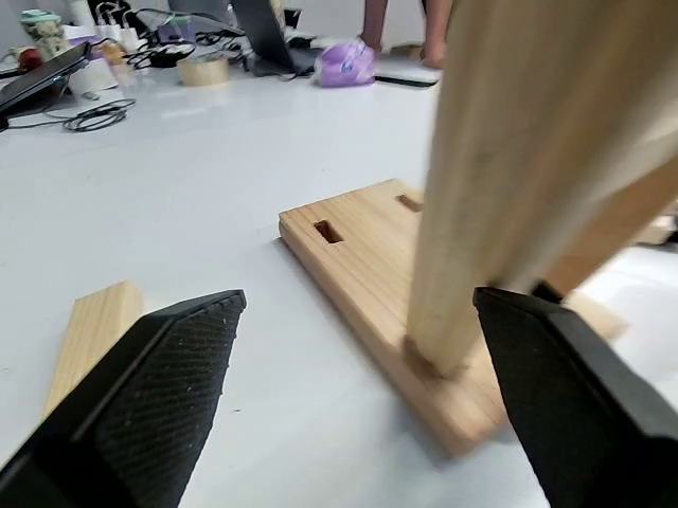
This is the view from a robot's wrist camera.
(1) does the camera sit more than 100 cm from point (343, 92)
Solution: no
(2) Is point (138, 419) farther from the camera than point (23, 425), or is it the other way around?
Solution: It would be point (23, 425).
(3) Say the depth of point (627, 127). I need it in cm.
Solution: 6.2 cm from the camera.
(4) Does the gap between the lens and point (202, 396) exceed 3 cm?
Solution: yes
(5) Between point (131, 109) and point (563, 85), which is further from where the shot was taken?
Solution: It would be point (131, 109).
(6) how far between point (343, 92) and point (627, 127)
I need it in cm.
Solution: Best guess: 74.2 cm.
